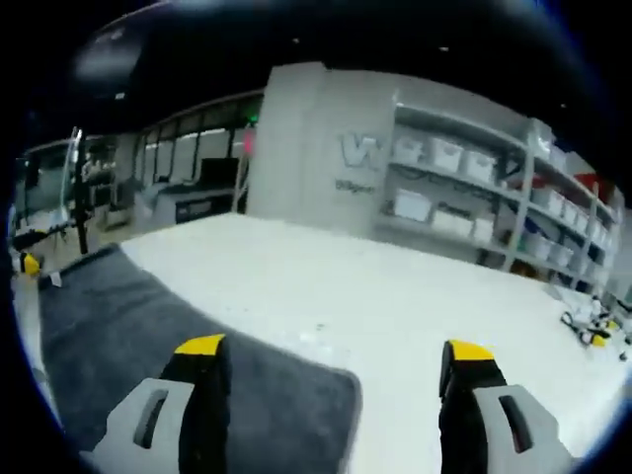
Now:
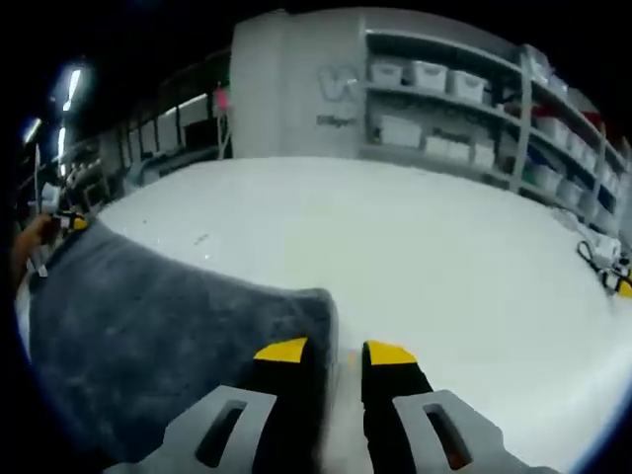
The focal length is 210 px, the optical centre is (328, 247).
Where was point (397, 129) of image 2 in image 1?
[409, 203]
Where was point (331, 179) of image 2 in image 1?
[385, 270]
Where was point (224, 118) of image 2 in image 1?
[246, 163]
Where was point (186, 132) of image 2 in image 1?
[202, 165]
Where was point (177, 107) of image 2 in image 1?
[198, 134]
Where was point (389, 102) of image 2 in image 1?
[404, 173]
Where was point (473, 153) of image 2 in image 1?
[475, 227]
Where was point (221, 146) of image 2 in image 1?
[238, 191]
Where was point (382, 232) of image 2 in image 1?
[443, 327]
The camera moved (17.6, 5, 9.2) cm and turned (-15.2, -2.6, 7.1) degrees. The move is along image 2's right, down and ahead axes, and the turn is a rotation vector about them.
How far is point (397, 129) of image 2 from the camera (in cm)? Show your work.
Same point in image 1: (409, 203)
Lens distortion: too large to triangulate
Depth ≈ 161.5 cm
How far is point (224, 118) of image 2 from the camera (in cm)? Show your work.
Same point in image 1: (246, 163)
Lens distortion: too large to triangulate
Depth ≈ 193.7 cm
